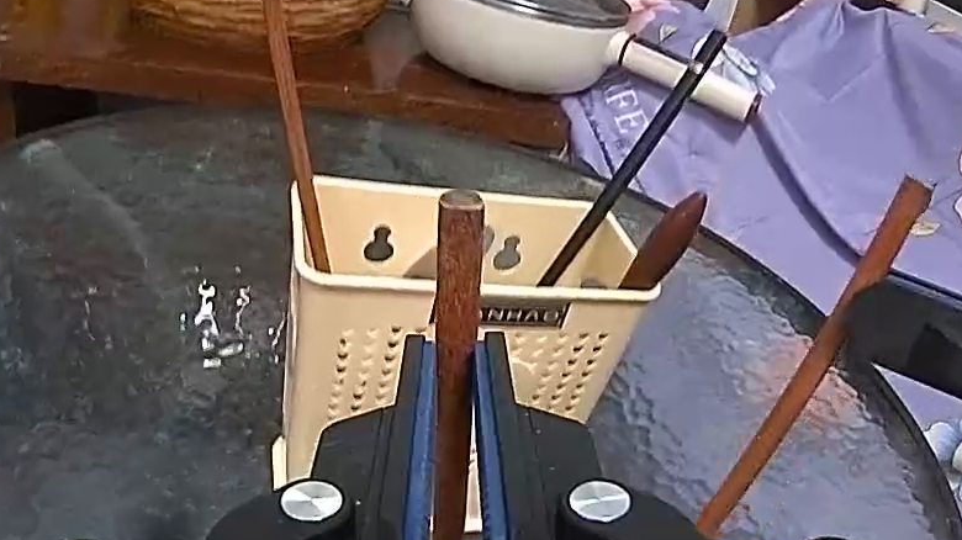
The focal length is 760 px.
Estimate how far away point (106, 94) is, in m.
0.81
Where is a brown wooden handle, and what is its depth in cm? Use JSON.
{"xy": [676, 228], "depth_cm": 27.8}
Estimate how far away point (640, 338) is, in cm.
53.2
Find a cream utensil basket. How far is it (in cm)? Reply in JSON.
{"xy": [381, 228], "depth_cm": 32.8}
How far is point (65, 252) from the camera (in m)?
0.47
